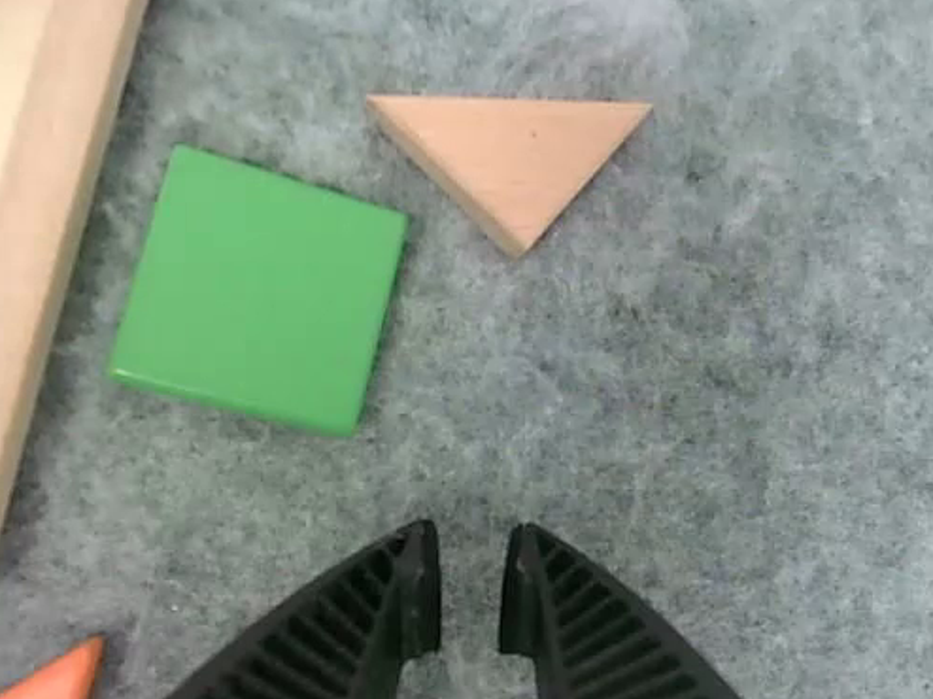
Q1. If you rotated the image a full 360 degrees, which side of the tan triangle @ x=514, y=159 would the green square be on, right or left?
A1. Left

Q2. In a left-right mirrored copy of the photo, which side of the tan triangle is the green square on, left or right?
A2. Right

